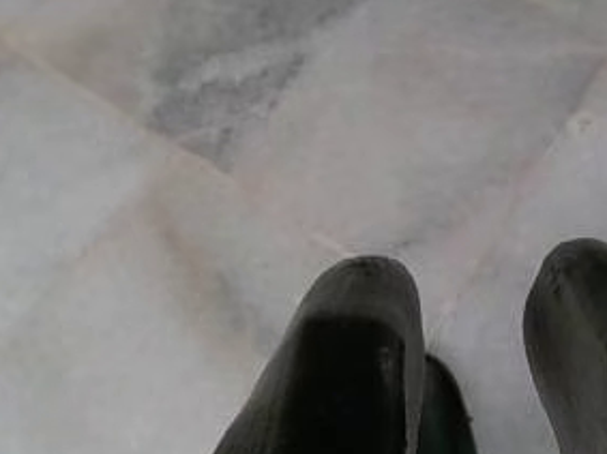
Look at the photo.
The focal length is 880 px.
Operator: distance camera the surface at (487, 279)
Robot: about 656mm
Operator: depth of the surface at (490, 103)
Robot: about 669mm
Operator: What's the as-the-crow-flies distance from the surface at (509, 420) to the surface at (20, 195)?
Robot: about 420mm
Operator: Need depth of the surface at (481, 91) from the camera.
Robot: about 671mm
Operator: Find the distance between the surface at (104, 161) and the camera.
Robot: about 710mm
